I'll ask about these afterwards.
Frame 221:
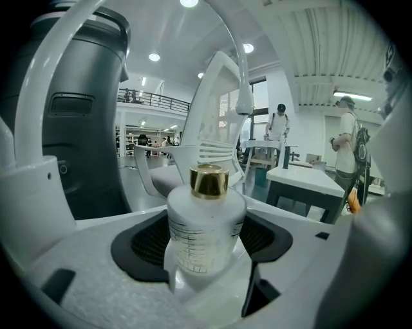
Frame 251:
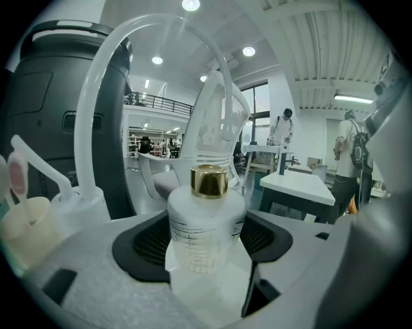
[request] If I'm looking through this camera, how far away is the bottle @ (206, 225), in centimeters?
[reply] Close to 6.6 cm.
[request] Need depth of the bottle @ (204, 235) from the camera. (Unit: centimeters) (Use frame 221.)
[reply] 6.8 cm from the camera.
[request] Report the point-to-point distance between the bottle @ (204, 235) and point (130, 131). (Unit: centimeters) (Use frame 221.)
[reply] Roughly 638.7 cm in a straight line.
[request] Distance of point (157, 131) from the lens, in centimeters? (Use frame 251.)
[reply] Close to 535.1 cm.
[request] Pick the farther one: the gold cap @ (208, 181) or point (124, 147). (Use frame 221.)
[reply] That's point (124, 147).
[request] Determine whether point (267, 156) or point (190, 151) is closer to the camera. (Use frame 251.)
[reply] Point (190, 151) is closer.
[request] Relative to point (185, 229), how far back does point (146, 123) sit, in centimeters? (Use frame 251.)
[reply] Close to 469.7 cm.
